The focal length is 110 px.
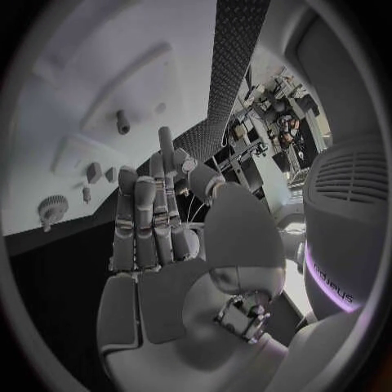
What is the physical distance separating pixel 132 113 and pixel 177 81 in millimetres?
61

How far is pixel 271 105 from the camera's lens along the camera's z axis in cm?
168.0

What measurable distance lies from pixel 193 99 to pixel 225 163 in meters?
1.104

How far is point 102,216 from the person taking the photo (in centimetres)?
32.6

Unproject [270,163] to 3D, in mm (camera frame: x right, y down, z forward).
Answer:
(2447, -794, 2879)

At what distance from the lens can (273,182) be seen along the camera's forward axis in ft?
9.836

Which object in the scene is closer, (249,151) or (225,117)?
(225,117)

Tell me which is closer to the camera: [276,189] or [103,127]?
[103,127]

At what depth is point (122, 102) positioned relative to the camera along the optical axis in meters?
0.082

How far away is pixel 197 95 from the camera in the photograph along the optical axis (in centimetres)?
14.3

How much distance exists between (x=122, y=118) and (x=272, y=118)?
2.732 m

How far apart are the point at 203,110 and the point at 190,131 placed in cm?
6.2

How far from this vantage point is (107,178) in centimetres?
15.5

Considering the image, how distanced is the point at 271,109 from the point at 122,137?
273.3 centimetres

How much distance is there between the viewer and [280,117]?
1.692 metres

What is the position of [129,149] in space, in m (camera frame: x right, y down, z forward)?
(-0.106, -0.062, 0.158)

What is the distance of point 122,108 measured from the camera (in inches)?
3.44

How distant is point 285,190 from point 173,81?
4.274 metres

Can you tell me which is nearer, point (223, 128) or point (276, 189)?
point (223, 128)

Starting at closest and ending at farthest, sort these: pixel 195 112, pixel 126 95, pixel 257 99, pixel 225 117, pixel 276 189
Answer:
pixel 126 95 → pixel 195 112 → pixel 225 117 → pixel 257 99 → pixel 276 189

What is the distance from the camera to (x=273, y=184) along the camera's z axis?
302.4 centimetres

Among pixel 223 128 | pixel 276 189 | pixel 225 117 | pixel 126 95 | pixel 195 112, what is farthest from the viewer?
pixel 276 189

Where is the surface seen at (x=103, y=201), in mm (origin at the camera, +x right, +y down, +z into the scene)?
(-249, 14, 242)
